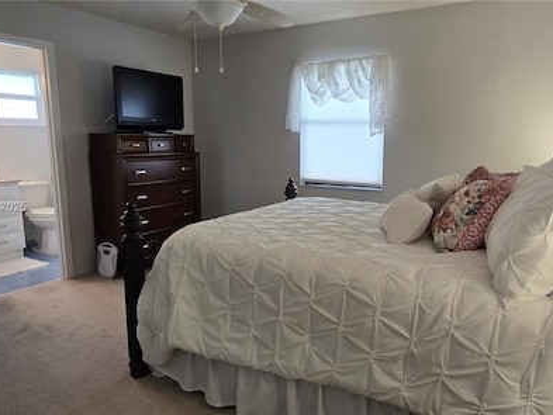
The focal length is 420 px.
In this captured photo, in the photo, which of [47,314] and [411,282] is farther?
[47,314]

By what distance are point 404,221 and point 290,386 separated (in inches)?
35.4

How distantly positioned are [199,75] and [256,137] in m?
1.03

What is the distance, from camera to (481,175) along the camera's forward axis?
2.22 m

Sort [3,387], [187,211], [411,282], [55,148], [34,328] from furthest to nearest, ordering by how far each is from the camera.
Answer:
[187,211]
[55,148]
[34,328]
[3,387]
[411,282]

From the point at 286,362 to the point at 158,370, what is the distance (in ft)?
2.73

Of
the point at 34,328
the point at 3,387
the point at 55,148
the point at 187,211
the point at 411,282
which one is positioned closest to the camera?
the point at 411,282

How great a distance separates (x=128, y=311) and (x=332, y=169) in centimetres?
246

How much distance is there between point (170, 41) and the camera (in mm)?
4485

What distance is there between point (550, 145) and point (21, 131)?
5.32 metres

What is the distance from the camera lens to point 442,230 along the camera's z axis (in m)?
1.86

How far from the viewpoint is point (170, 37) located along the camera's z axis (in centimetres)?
449

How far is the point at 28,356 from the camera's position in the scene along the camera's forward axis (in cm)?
252

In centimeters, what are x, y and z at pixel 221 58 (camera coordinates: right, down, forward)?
(-57, -158, 453)

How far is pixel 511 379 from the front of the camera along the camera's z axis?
4.30ft

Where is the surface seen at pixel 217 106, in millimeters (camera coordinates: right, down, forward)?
(-637, -1107, 4666)

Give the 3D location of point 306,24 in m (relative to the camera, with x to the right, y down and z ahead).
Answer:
(0.28, -1.71, 3.94)

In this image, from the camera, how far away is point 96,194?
393 centimetres

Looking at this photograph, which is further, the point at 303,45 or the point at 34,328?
the point at 303,45

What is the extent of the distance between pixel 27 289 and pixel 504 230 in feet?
12.0

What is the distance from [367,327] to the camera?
154 cm

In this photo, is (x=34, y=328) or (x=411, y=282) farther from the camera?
(x=34, y=328)

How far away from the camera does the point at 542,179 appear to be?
1588 millimetres
